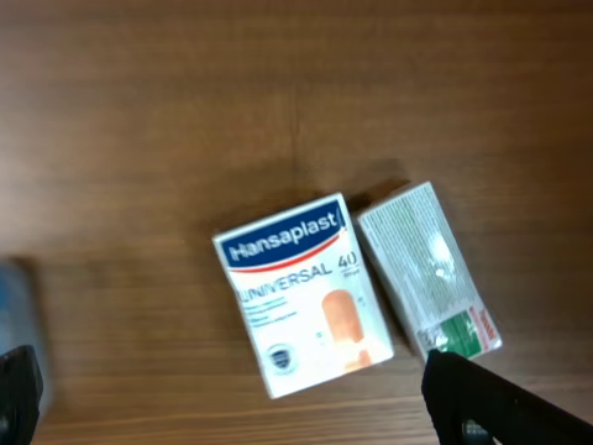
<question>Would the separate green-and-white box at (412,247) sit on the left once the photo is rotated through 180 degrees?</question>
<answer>yes</answer>
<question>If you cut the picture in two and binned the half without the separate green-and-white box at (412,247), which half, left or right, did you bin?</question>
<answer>left</answer>
